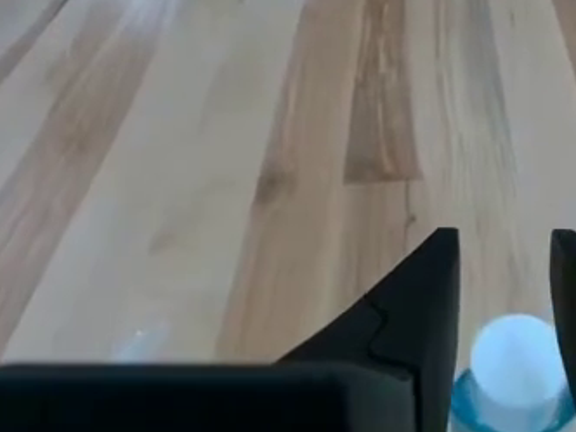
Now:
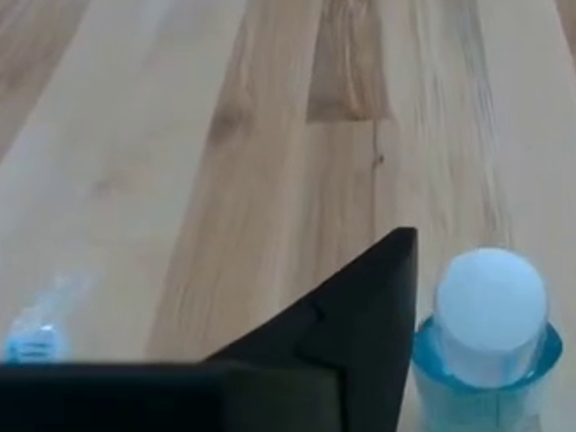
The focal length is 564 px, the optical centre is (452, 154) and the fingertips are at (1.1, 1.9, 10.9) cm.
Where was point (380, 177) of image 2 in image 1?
[412, 235]
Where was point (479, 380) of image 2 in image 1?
[509, 430]
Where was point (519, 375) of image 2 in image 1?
[543, 426]
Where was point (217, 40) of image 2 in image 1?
[261, 106]
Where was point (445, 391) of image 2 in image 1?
out of view
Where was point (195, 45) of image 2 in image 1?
[241, 111]
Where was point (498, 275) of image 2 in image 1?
[524, 338]
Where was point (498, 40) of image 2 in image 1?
[519, 102]
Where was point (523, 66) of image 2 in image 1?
[542, 127]
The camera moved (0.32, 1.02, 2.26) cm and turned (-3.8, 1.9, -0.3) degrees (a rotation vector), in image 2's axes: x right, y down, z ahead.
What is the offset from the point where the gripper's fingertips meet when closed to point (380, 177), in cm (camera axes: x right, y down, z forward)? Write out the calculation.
Match in image 1: (412, 235)
Lens distortion: small
Corrected for the turn = (412, 235) rotated by (3.8, -1.9, 0.3) degrees = (393, 197)
Shift in y = 197 − 177 = 20 px
Pixels from centre = 197 − 154 = 43 px
Depth = (focal length × move down − pixels from centre × move ahead) ÷ shift = (564 × 1.02 − 43 × 2.26) ÷ 20 = (575.28 − 97.18) ÷ 20 = 478.1 ÷ 20 = 23.9 cm
Right of the camera = (x − centre x) × depth ÷ focal length = (380 − 452) × 23.9 ÷ 564 = -3.1 cm
Down from the camera = (y − centre y) × depth ÷ focal length = (177 − 154) × 23.9 ÷ 564 = 1.0 cm
Offset = (right, down, depth) − fingertips = (-3.1, 1.0, 23.9) − (1.1, 1.9, 10.9) = (-4.2, -0.9, 13.0) cm
Would the fingertips close on that exact spot? no
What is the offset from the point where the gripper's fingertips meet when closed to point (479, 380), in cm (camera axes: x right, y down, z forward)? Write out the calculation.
Match in image 1: (509, 430)
Lens distortion: small
Corrected for the turn = (509, 430) rotated by (3.8, -1.9, 0.3) degrees = (487, 385)
Shift in x = 487 − 479 = 8 px, too small to triangulate
Depth ≈ 11.7 cm
Right of the camera = (x − centre x) × depth ÷ focal length = (479 − 452) × 11.7 ÷ 564 = 0.6 cm
Down from the camera = (y − centre y) × depth ÷ focal length = (380 − 154) × 11.7 ÷ 564 = 4.7 cm
Offset = (right, down, depth) − fingertips = (0.6, 4.7, 11.7) − (1.1, 1.9, 10.9) = (-0.5, 2.8, 0.8) cm
Would the fingertips close on that exact spot? no
